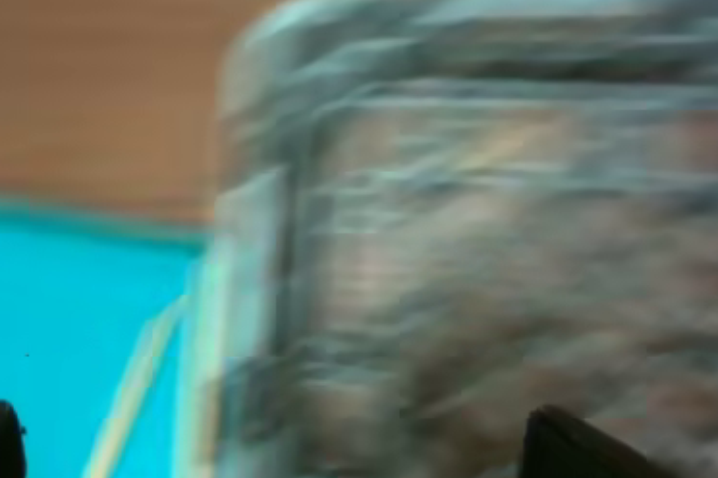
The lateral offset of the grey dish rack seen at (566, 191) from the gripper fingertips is 13 cm to the right.
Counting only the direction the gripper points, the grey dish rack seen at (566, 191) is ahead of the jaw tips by 18 cm.
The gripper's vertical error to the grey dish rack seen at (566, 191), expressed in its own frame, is 3 cm down.
